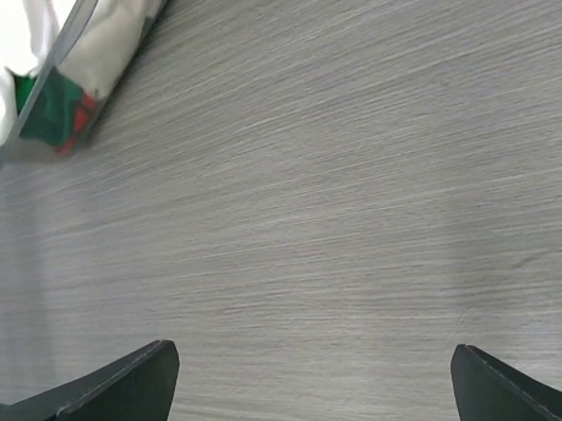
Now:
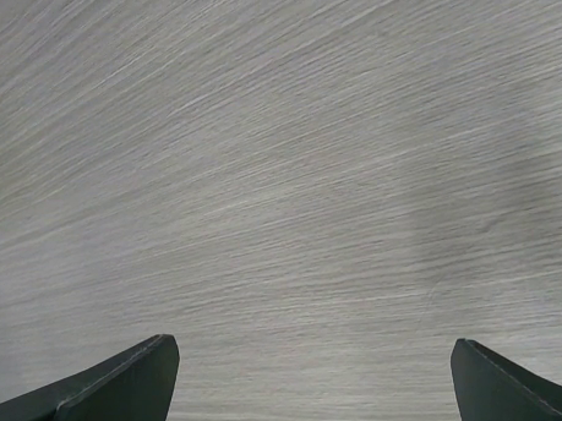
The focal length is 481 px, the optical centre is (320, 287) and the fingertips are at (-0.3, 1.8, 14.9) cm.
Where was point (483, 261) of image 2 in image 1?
[513, 293]
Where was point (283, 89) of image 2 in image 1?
[346, 121]
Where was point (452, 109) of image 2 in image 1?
[500, 156]
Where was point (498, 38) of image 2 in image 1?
[548, 100]
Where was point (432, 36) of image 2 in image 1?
[489, 91]
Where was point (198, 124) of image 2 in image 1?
[262, 143]
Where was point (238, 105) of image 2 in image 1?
[302, 130]
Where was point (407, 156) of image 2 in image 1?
[454, 192]
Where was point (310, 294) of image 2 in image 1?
[348, 307]
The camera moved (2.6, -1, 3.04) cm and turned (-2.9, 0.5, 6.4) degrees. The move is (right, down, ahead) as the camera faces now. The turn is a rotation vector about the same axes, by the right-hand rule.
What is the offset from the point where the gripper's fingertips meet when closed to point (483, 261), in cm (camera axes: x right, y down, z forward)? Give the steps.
Match in image 1: (513, 293)
Lens distortion: small
Corrected for the turn = (513, 293) rotated by (2.9, -0.5, -6.4) degrees = (507, 247)
Parallax in x = 507 - 483 = 24 px
Pixels from centre = 507 - 320 = 187 px
Depth = (focal length * move right - pixels from centre * move ahead) / parallax = (481 * 2.6 - 187 * 3.04) / 24 = (1250.6 - 568.48) / 24 = 682.12 / 24 = 28.4 cm
Right of the camera = (x - centre x) * depth / focal length = (483 - 320) * 28.4 / 481 = 9.6 cm
Down from the camera = (y - centre y) * depth / focal length = (261 - 287) * 28.4 / 481 = -1.5 cm
From the fingertips = (right, down, depth) - fingertips = (9.6, -1.5, 28.4) - (-0.3, 1.8, 14.9) = (9.9, -3.3, 13.5) cm
Between the fingers? no
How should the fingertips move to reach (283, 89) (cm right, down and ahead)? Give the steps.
Match in image 1: (346, 121)
Lens distortion: small
Corrected for the turn = (346, 121) rotated by (2.9, -0.5, -6.4) degrees = (322, 92)
Parallax in x = 322 - 283 = 39 px
Pixels from centre = 322 - 320 = 2 px
Depth = (focal length * move right - pixels from centre * move ahead) / parallax = (481 * 2.6 - 2 * 3.04) / 39 = (1250.6 - 6.08) / 39 = 1244.52 / 39 = 31.9 cm
Right of the camera = (x - centre x) * depth / focal length = (283 - 320) * 31.9 / 481 = -2.5 cm
Down from the camera = (y - centre y) * depth / focal length = (89 - 287) * 31.9 / 481 = -13.1 cm
From the fingertips = (right, down, depth) - fingertips = (-2.5, -13.1, 31.9) - (-0.3, 1.8, 14.9) = (-2.2, -14.9, 17.0) cm
Between the fingers? no
